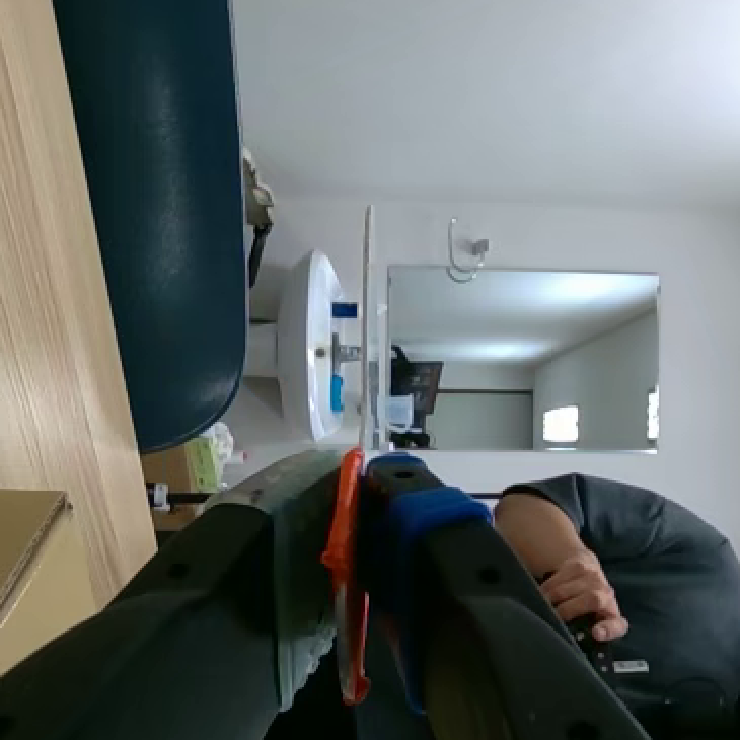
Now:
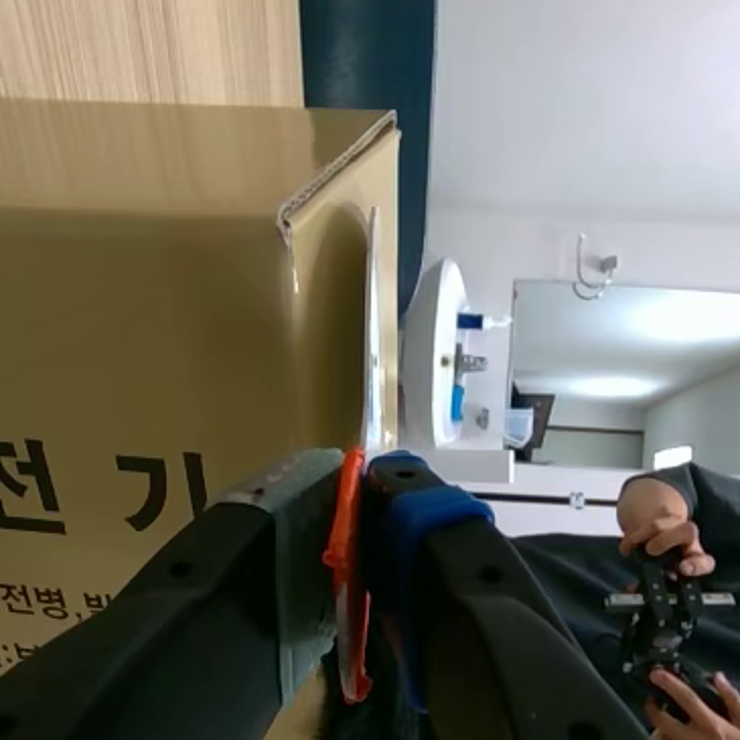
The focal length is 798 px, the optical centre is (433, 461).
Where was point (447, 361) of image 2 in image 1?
[322, 352]
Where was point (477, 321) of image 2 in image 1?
[352, 310]
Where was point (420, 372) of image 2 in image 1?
[294, 364]
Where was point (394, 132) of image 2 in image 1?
[61, 517]
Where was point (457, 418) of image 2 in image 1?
[337, 408]
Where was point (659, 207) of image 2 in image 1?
[526, 189]
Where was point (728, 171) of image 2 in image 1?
[589, 155]
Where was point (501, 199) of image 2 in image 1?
[369, 183]
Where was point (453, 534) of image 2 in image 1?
on the gripper
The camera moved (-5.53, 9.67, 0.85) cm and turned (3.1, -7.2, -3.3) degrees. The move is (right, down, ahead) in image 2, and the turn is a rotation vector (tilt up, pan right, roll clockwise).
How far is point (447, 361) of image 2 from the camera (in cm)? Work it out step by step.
In image 1: (322, 352)
Lens distortion: small
With the camera's turn undone = (322, 352) rotated by (-3.1, 7.2, 3.3) degrees = (428, 393)
Shift in y = 393 - 361 = 32 px
Pixels from centre = 393 - 461 = -68 px
Depth = (focal length * move down - pixels from centre * move ahead) / shift = (798 * 9.67 - (-68) * 0.85) / 32 = (7716.66 - (-57.8)) / 32 = 7774.46 / 32 = 243.0 cm
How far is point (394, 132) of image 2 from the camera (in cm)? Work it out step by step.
In image 1: (61, 517)
Lens distortion: small
With the camera's turn undone = (61, 517) rotated by (-3.1, 7.2, 3.3) degrees = (172, 539)
Shift in y = 539 - 132 = 407 px
Pixels from centre = 539 - 461 = 78 px
Depth = (focal length * move down - pixels from centre * move ahead) / shift = (798 * 9.67 - 78 * 0.85) / 407 = (7716.66 - 66.3) / 407 = 7650.36 / 407 = 18.8 cm
